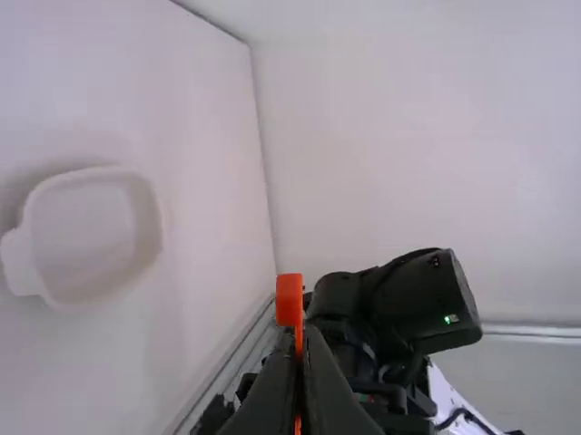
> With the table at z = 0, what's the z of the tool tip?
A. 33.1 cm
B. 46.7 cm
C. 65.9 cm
A.
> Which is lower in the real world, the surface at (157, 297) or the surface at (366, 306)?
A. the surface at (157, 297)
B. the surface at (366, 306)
A.
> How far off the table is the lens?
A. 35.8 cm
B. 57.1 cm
A.
